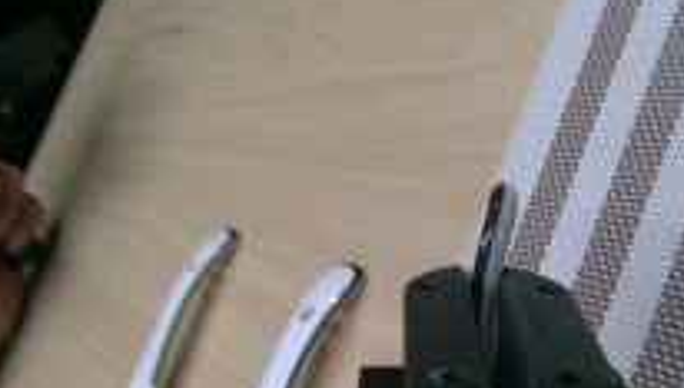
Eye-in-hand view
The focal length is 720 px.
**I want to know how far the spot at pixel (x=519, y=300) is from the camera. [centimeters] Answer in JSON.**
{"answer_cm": 9.1}

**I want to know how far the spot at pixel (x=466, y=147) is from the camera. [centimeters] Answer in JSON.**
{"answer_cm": 21.5}

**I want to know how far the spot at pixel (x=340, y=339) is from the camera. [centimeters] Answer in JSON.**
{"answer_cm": 22.2}

